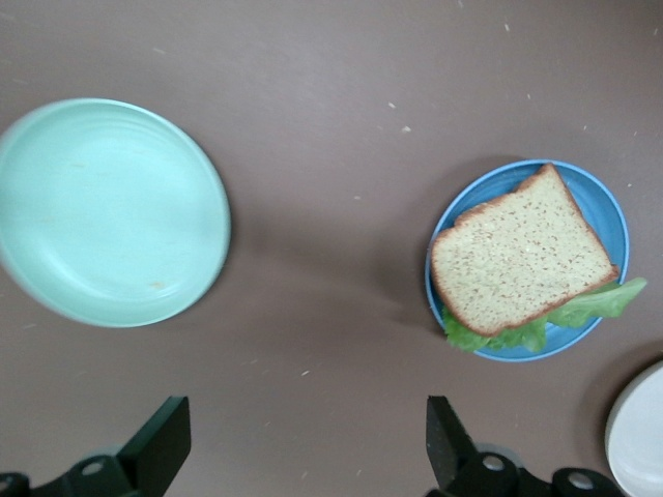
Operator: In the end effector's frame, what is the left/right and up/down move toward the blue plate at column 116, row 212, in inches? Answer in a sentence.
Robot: To center the blue plate at column 116, row 212 on the tool axis, the gripper moves 7.4 in left and 3.2 in up.
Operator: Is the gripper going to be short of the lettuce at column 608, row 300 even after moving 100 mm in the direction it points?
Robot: yep
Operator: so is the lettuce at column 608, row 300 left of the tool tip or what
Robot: nope
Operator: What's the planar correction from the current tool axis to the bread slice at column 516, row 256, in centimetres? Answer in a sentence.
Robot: The alignment correction needed for the bread slice at column 516, row 256 in the tool frame is 16.3 cm right and 4.4 cm up.
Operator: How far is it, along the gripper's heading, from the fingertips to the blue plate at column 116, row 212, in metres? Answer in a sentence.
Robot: The fingertips would draw even with the blue plate at column 116, row 212 after a forward move of 0.203 m.
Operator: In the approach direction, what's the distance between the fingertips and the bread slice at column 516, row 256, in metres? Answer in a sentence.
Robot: Depth-wise, along the approach, the bread slice at column 516, row 256 lies in front of the fingers by 0.178 m.
